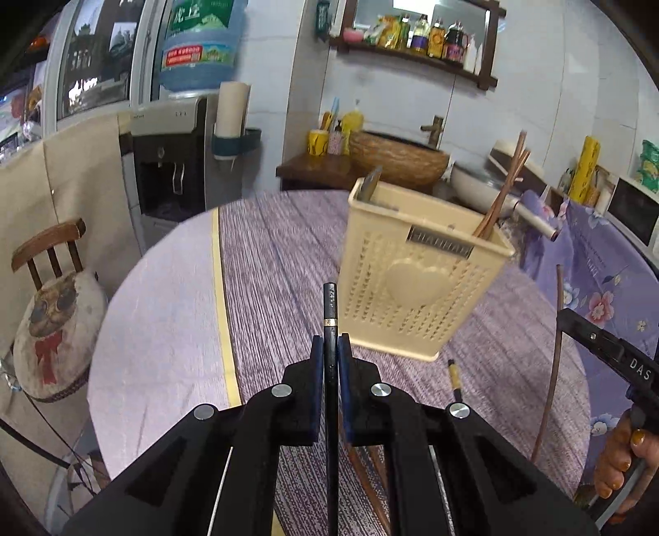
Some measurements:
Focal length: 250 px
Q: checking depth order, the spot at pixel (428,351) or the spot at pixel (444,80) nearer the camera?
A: The spot at pixel (428,351)
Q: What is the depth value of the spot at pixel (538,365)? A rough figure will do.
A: 26 centimetres
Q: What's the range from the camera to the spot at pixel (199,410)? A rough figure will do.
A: 7 centimetres
